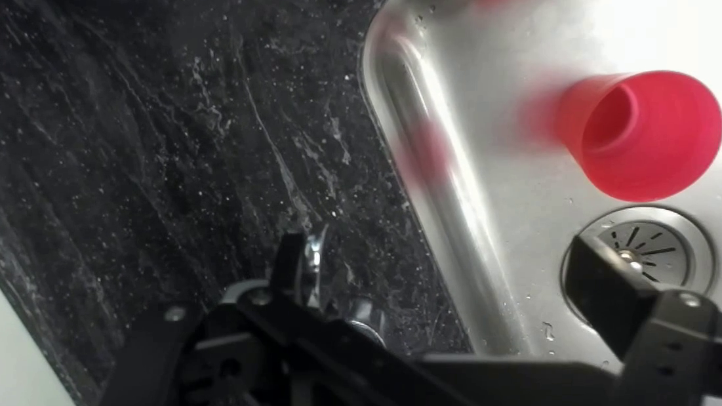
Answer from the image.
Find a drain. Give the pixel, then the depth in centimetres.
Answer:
(660,245), 40cm
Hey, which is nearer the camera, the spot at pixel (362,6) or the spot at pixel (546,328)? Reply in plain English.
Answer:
When the spot at pixel (362,6) and the spot at pixel (546,328) are compared by distance to the camera, the closer is the spot at pixel (362,6).
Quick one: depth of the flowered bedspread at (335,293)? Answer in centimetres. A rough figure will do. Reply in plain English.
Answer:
This image doesn't seem to have a flowered bedspread in it.
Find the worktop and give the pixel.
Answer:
(161,117)
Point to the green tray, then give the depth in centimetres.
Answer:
I can't see the green tray here.
